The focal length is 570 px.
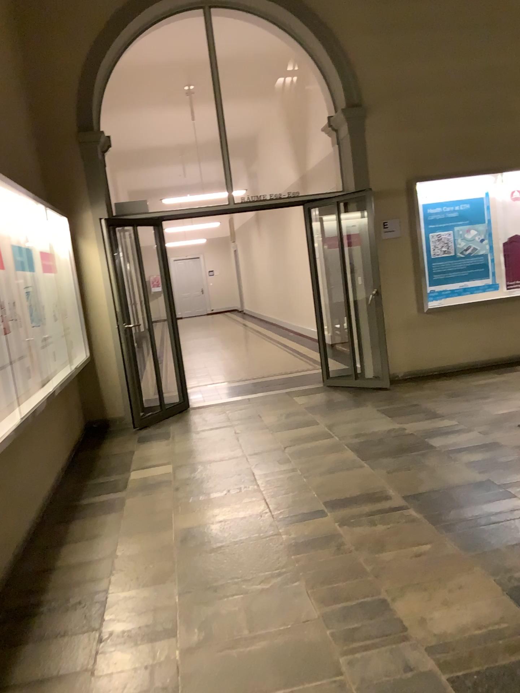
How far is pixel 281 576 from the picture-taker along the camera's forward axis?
2686 millimetres

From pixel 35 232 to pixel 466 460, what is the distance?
3.44m

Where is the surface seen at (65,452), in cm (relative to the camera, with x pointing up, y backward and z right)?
(-93, -470, -158)

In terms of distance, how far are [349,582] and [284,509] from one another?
90 centimetres

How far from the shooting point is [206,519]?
341cm

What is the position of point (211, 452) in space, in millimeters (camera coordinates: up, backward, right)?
(-919, -4664, -386)

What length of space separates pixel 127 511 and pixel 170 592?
3.59 feet

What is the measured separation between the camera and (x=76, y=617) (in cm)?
257

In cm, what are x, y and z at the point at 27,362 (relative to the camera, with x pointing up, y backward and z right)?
(-16, -375, -151)

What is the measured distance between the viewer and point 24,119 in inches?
184

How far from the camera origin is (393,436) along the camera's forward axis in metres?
4.52

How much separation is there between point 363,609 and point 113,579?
1.25 metres

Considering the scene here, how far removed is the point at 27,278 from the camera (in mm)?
3930

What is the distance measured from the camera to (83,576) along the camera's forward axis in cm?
292

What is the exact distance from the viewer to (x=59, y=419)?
4480mm

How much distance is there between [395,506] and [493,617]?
3.50ft

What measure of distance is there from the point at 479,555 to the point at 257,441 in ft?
7.77

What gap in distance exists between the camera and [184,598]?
8.55ft
